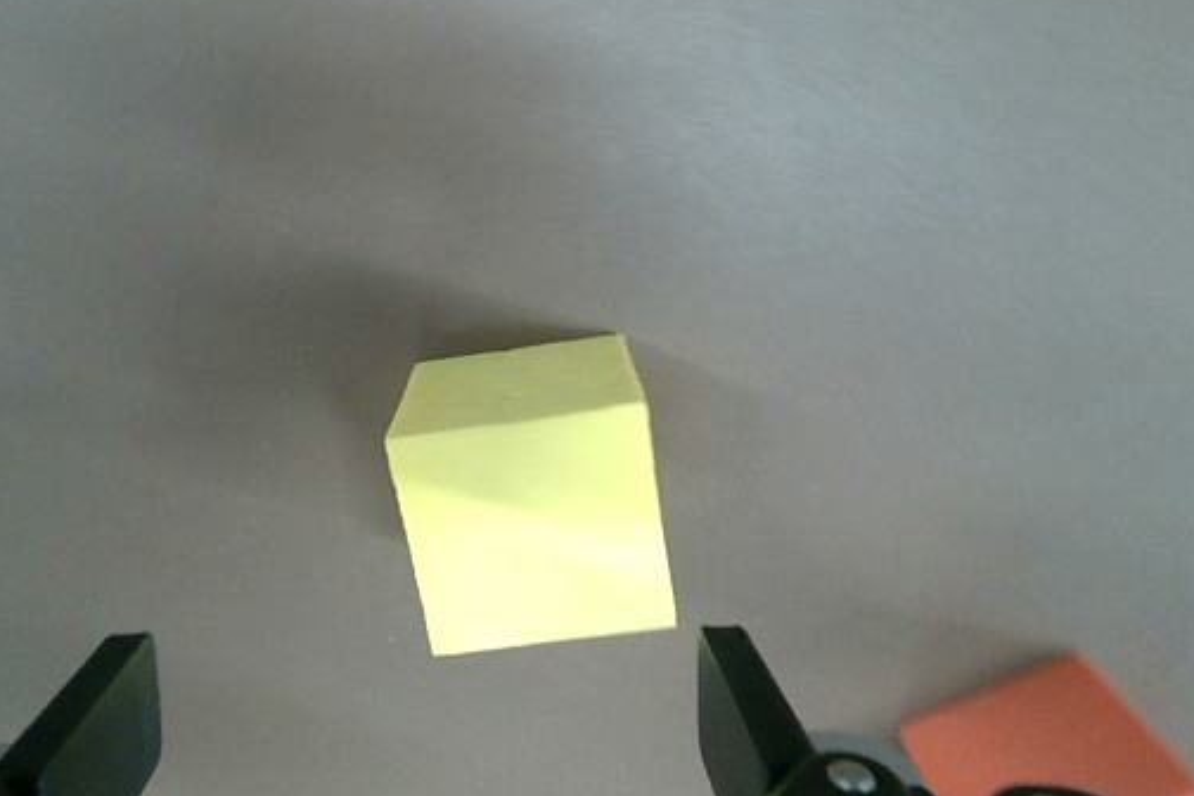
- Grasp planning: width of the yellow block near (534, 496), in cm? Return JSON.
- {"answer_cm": 6.1}
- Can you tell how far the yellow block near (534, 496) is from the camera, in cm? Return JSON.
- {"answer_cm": 21.7}
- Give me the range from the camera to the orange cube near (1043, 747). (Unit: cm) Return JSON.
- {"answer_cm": 26.1}
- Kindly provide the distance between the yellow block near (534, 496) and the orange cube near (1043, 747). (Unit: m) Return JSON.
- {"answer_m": 0.176}
